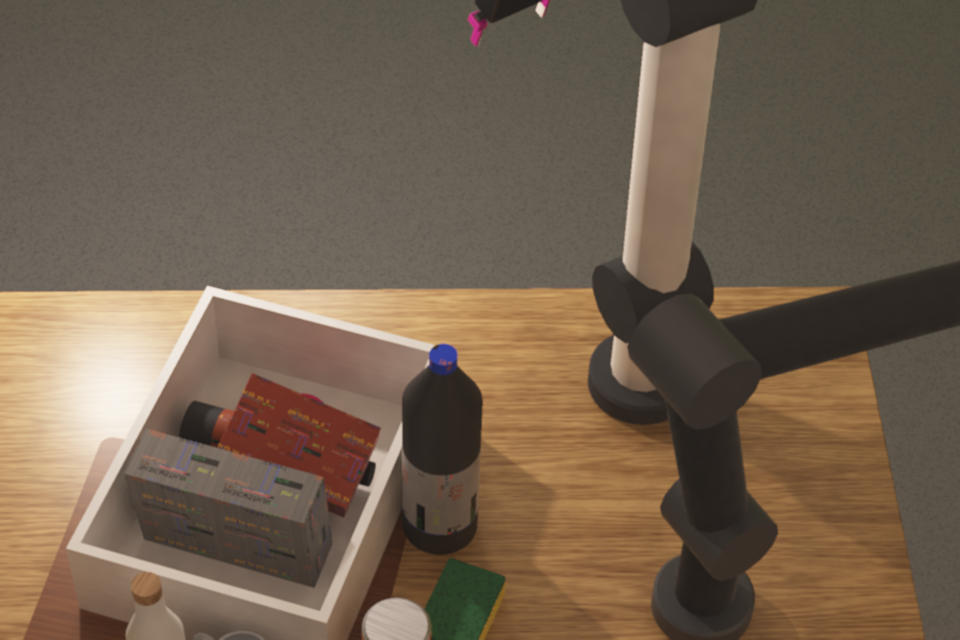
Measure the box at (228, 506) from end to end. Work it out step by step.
Real size ≈ 24.4 cm
Endpoints: (125, 477), (331, 536)
Size in the image = √((331 − 125)² + (536 − 477)²) = 214 px
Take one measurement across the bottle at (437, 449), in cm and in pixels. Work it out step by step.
Real size ≈ 8.6 cm
Endpoints: (402, 449), (480, 449)
Size in the image = 480 − 402 = 78 px
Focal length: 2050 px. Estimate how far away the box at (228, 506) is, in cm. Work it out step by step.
Depth = focal length × real size / size in the image = 2050 × 24.4 / 214 = 233.7 cm
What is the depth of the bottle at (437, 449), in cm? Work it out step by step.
Depth = focal length × real size / size in the image = 2050 × 8.6 / 78 = 226.0 cm
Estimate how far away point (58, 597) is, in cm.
231.6
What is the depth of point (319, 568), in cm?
232.7
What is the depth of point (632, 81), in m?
3.804
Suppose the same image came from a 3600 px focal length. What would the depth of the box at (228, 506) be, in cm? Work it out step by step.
Depth = focal length × real size / size in the image = 3600 × 24.4 / 214 = 410.5 cm
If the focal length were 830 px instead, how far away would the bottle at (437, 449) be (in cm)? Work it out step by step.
Depth = focal length × real size / size in the image = 830 × 8.6 / 78 = 91.5 cm
